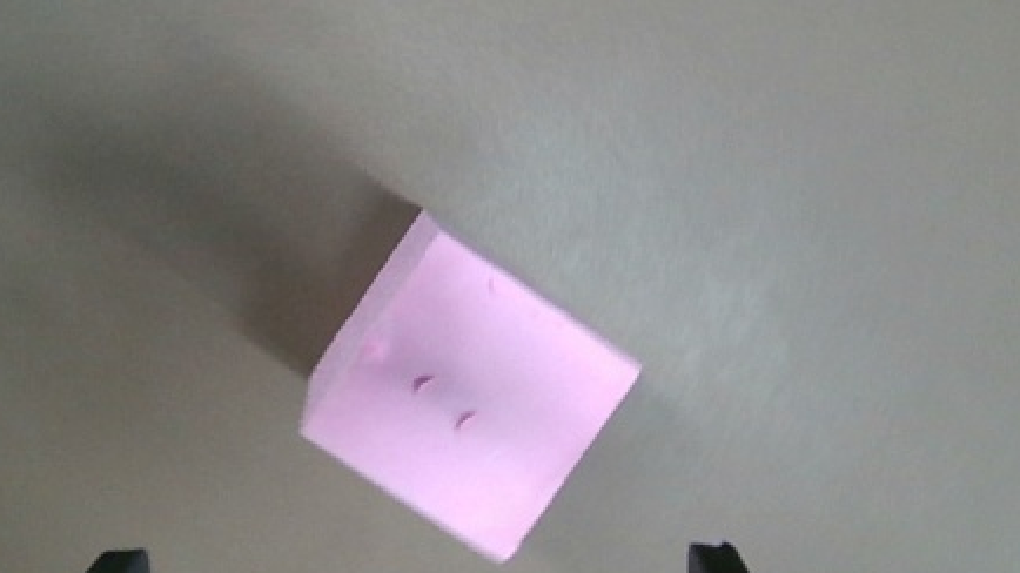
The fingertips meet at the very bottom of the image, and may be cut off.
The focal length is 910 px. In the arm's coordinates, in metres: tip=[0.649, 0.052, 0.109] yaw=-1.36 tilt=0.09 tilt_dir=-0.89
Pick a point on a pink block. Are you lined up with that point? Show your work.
Pink block: pixel (464, 393)
Going straight down, the gripper lands at: (417, 456)
Gap right in the image ≈ 0.011 m
Gap up in the image ≈ 0.015 m
Image right, in the arm's axes = (cos(yaw), sin(yaw)) = (cos(-1.36), sin(-1.36)) = (0.209, -0.978)
Image up, in the arm's axes = (-sin(yaw), cos(yaw)) = (0.978, 0.209)
Move = gap right * image right + gap up * image up = 0.011 * (0.209, -0.978) + 0.015 * (0.978, 0.209) = (0.017, -0.008) m
New position = tip + move = (0.649, 0.052) + (0.017, -0.008) = (0.666, 0.044) m
Distance to move = sqrt(0.017^2 + (-0.008)^2) = 0.019 m
Lined up (within 0.02 m)? 0.019 < 0.02, so yes
